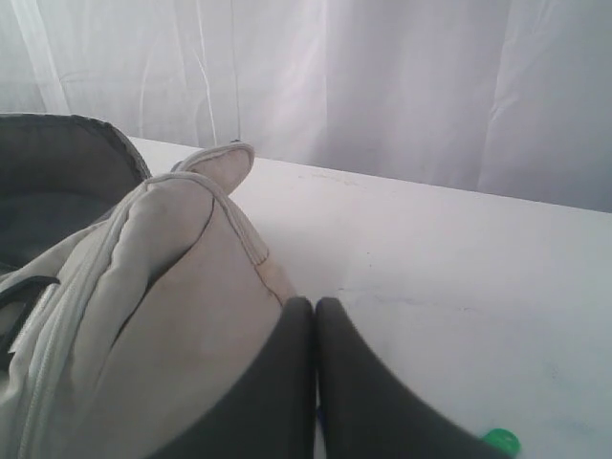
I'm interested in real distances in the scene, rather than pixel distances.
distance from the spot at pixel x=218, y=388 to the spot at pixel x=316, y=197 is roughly 37.2 cm
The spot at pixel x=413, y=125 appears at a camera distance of 71.8 cm.
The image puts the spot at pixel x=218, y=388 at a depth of 31.8 cm.
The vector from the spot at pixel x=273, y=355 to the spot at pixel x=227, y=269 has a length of 24.0 cm.
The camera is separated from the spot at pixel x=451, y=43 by 64.9 cm.
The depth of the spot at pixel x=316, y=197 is 65.6 cm.
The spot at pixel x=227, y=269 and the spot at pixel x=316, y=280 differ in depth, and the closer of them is the spot at pixel x=227, y=269.
